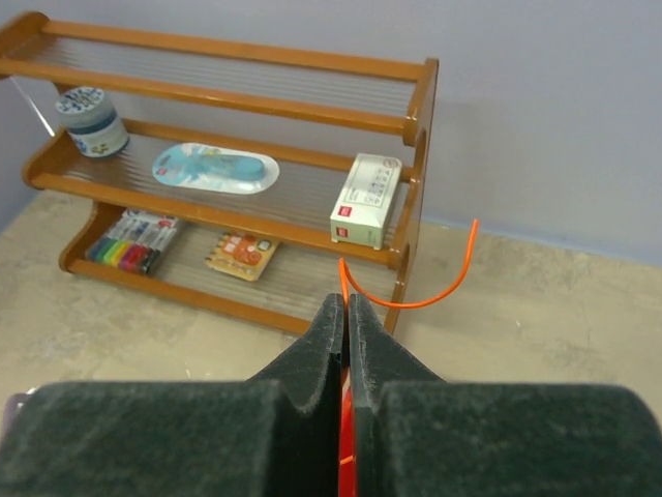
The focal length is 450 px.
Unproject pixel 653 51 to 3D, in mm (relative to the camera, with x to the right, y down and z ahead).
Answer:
(314, -192, 423)

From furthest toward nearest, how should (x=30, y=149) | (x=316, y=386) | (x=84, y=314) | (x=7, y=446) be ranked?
1. (x=30, y=149)
2. (x=84, y=314)
3. (x=316, y=386)
4. (x=7, y=446)

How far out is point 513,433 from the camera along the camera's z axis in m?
0.03

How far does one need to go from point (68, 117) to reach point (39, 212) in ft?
0.96

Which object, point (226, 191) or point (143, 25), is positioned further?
point (143, 25)

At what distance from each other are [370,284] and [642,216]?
37.2cm

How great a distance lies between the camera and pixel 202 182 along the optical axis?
563 millimetres

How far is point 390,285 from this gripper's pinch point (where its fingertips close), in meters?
0.49

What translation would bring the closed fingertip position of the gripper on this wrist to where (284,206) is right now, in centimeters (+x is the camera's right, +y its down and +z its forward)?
(-5.9, -6.7, 38.2)

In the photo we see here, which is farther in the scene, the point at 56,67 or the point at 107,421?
the point at 56,67

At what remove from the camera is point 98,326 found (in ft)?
2.06

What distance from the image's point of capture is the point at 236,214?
0.52 metres

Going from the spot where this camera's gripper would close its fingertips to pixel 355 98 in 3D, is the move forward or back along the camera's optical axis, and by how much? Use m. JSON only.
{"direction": "forward", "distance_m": 0.287}

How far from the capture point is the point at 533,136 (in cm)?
53.3

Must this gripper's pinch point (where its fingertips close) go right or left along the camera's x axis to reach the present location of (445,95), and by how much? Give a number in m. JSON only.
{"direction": "right", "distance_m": 0.131}

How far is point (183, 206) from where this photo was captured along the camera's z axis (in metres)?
0.54

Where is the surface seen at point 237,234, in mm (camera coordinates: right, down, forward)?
(-138, -20, 674)

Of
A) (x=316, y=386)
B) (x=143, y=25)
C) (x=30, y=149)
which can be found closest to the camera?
(x=316, y=386)

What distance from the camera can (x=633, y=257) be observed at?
0.62 meters

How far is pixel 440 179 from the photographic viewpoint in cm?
63.0

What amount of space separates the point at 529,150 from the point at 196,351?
1.631 ft

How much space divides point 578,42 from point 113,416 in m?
0.53

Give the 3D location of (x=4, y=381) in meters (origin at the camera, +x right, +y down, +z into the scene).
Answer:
(-0.421, 0.172, 0.590)

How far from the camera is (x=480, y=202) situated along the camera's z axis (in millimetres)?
639

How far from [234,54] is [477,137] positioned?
0.997ft

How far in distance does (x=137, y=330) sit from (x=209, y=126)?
0.30 m
